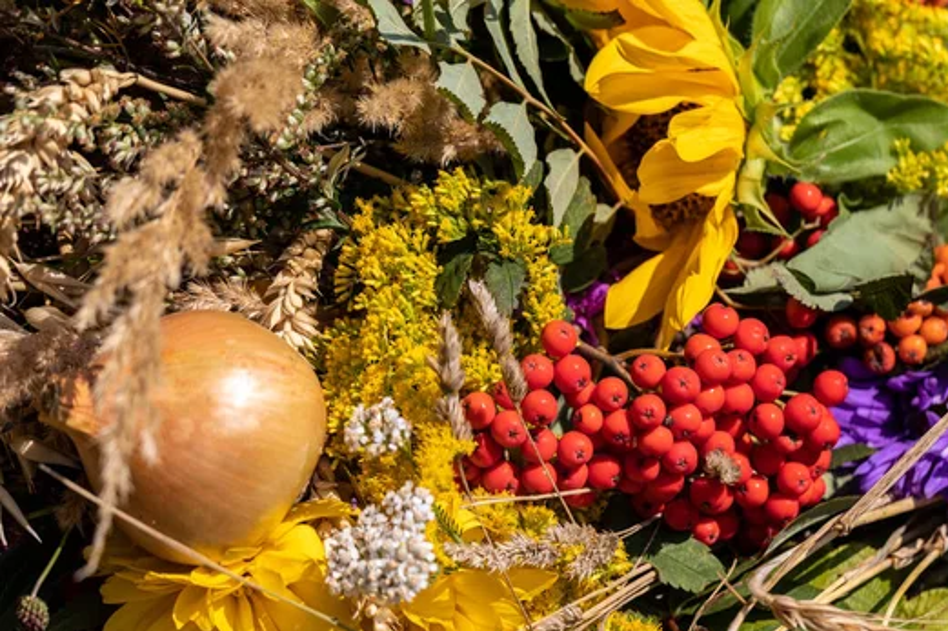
Give an estimate of the distance between the rowan berry cluster near (x=670, y=431) and the onion near (x=215, y=435). Tell me briefly.
Best guess: 0.133 metres.

What distance separates the surface at (x=364, y=346) from the camera? Tell me briefly.
Somewhere near 0.450 metres.

Work out how far the rowan berry cluster near (x=670, y=431) is from the camera's viewpoint. Answer in a sentence.
I'd estimate 0.452 metres.

What's the depth of the sunflower leaf near (x=868, y=133) in this frame? Tell me briefly.
0.489 metres.

